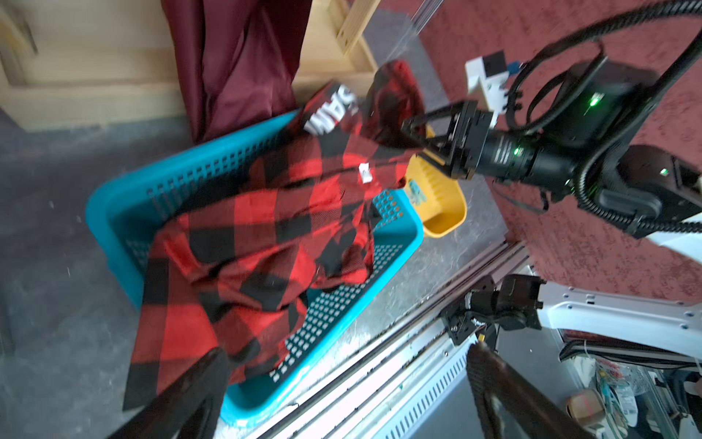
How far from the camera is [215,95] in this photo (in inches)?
10.82

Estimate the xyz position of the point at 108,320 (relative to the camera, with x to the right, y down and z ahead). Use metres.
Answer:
(-0.276, 0.111, 0.283)

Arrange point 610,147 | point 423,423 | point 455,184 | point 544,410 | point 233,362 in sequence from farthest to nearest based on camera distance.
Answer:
1. point 455,184
2. point 423,423
3. point 610,147
4. point 233,362
5. point 544,410

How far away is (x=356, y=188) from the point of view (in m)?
0.301

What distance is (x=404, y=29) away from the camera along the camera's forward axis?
74.5 centimetres

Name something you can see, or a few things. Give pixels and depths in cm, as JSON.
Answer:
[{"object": "yellow tray", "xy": [444, 213], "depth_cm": 58.2}, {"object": "maroon shirt", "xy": [243, 57], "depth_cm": 28.6}]

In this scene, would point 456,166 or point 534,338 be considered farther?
point 534,338

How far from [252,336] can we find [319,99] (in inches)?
10.98

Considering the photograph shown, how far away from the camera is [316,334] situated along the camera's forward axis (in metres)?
0.301

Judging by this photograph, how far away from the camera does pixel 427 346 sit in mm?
481

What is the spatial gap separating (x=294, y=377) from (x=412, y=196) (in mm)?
415

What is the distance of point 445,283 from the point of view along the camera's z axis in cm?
54.7

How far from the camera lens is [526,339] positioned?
2.028ft

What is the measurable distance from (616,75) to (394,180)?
0.762ft

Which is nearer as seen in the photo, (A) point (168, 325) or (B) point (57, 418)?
(A) point (168, 325)

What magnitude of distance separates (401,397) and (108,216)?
469 mm

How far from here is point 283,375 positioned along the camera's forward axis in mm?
266

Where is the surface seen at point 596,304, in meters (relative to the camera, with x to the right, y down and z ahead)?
(0.372, 0.122, 0.368)
